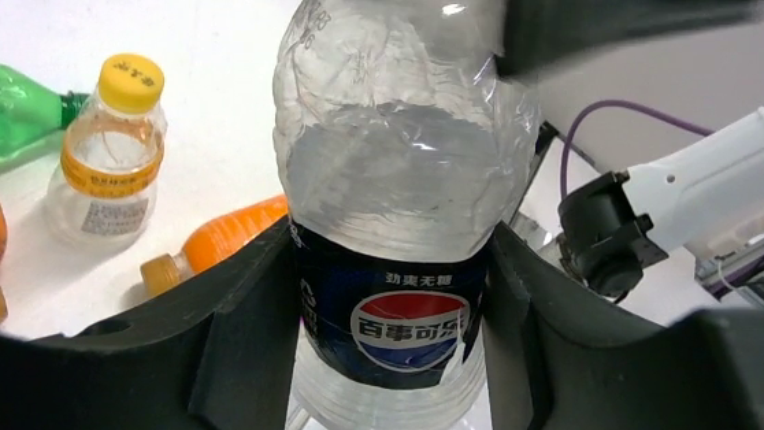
With respect to the gripper's fingertips, which is farther: the yellow-capped bottle seen at (112, 155) or the green bottle seen at (11, 100)? The green bottle
Is the tool center point of the end effector to the right of the orange bottle seen at (222, 237)? Return a boolean. True
Does the gripper undershoot the orange bottle seen at (222, 237) with its fingertips when it advances 14 cm in its pointing direction? Return a boolean. False
vertically in the picture, does the orange bottle seen at (222, 237) go down or up to reach the yellow-capped bottle seen at (112, 155)? Up
